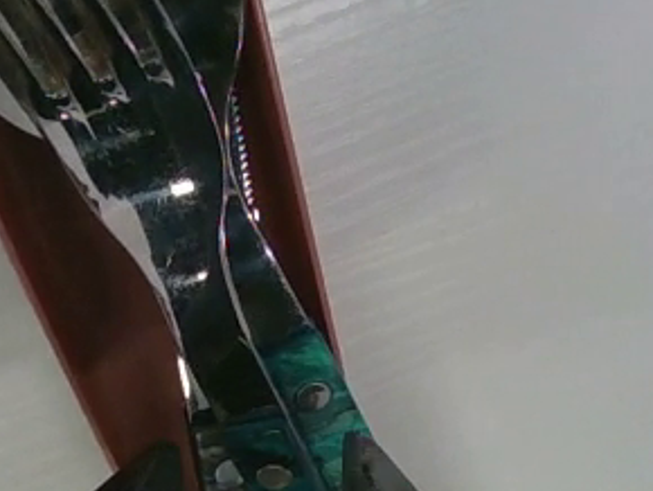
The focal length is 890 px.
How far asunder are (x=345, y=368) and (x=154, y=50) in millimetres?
95

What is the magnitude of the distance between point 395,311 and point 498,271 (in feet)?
0.081

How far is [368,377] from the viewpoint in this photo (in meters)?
0.198

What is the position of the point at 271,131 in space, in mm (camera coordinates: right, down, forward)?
(-9, -17, 141)

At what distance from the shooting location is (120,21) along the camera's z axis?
0.116 metres

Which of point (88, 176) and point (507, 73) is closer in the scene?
point (88, 176)

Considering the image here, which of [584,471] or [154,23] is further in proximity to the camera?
[584,471]

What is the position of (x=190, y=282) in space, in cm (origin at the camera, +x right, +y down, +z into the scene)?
(-2.1, 0.6, 13.8)

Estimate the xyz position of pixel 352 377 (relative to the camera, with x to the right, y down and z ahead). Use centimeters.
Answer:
(0.6, 2.9, 19.6)

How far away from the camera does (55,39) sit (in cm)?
11.4

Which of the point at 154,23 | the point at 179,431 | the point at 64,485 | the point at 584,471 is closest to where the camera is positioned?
the point at 154,23

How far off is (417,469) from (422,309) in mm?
50

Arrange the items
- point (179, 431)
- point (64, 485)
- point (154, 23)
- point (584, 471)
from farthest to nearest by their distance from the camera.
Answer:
point (584, 471), point (64, 485), point (179, 431), point (154, 23)

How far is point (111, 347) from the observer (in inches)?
5.75

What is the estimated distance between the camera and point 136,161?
0.125 metres

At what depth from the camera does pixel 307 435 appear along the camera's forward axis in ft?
0.511

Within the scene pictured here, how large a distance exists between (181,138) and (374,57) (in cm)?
4.8

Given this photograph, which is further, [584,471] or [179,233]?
[584,471]

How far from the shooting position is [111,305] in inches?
5.62

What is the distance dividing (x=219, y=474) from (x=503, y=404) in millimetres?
88

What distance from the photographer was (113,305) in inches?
5.63

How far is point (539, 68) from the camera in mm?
174

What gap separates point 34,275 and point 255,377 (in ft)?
0.129
